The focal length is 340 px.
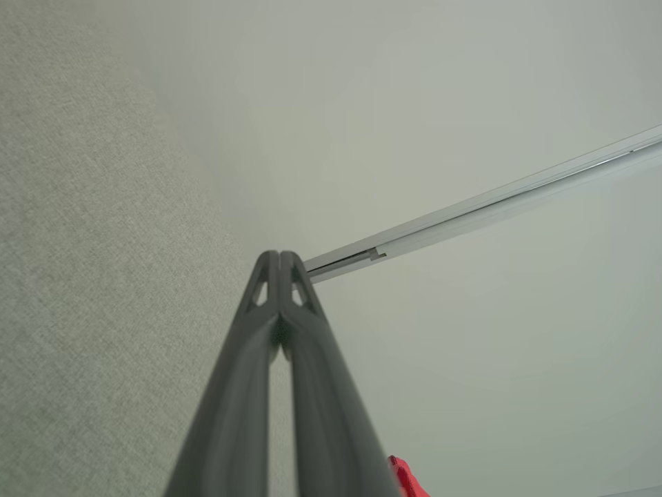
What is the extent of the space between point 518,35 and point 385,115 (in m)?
0.243

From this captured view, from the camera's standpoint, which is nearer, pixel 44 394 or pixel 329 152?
pixel 44 394

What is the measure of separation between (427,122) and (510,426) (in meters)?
0.857

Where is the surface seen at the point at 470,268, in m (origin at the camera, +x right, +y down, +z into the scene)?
(0.300, 0.042, 0.777)

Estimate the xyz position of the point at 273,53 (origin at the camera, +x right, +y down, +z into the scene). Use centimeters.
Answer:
(-10.2, -35.1, 58.9)

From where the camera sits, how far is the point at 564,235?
2.413 ft

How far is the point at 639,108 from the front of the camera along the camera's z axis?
2.062 ft

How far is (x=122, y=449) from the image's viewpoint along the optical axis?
0.547ft

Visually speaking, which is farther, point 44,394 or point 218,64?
point 218,64

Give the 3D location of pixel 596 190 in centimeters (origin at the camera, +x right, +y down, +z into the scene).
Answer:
(50.2, -11.1, 69.0)

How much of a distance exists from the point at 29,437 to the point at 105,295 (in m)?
0.081

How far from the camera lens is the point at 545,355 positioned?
87.3 cm

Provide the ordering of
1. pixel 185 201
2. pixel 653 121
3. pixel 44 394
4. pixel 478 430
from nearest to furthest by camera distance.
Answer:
pixel 44 394
pixel 185 201
pixel 653 121
pixel 478 430

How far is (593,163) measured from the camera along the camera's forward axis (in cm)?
66.7

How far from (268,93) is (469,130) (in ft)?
1.239

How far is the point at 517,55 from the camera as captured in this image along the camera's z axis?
0.594 metres

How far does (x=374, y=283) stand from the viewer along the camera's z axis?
802mm

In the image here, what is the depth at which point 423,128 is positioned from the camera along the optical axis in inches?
25.49

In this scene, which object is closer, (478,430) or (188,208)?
(188,208)

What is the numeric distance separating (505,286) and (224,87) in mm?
720

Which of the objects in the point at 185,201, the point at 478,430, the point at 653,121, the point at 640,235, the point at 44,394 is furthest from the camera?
the point at 478,430

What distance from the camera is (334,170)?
0.684 meters

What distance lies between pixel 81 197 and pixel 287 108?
1.636ft
